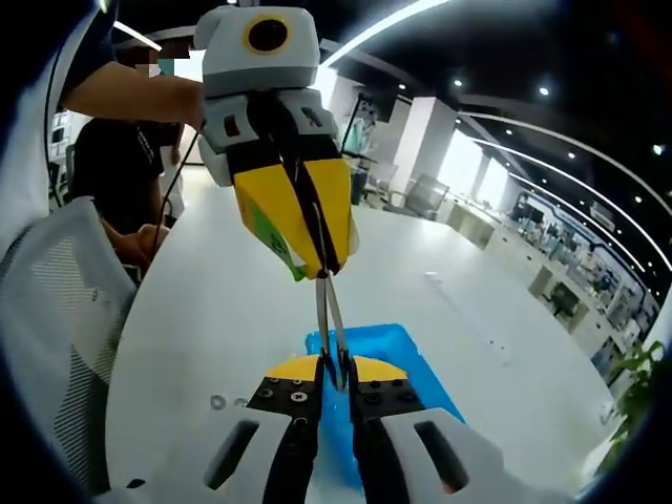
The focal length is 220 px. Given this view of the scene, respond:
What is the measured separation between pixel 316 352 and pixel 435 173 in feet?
14.847

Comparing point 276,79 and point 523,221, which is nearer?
point 276,79

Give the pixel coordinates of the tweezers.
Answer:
(327, 326)

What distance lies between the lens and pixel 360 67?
9.614 feet

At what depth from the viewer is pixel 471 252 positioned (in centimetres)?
84.5

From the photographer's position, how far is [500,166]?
4.038m

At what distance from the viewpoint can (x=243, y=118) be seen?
0.315ft

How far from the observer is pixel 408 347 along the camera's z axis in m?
0.235

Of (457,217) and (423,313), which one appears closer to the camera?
(423,313)

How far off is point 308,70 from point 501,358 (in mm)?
502

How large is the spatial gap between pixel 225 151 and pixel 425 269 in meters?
0.542

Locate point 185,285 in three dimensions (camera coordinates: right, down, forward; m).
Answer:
(-0.222, 0.040, 0.270)

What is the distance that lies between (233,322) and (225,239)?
21.4cm

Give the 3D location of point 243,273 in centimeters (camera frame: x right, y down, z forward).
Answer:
(-15.1, 2.6, 33.5)

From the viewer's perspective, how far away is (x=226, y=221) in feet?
1.541

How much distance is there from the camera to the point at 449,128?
3455 millimetres

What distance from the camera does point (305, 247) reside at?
8.0 cm

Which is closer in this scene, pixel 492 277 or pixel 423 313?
pixel 423 313
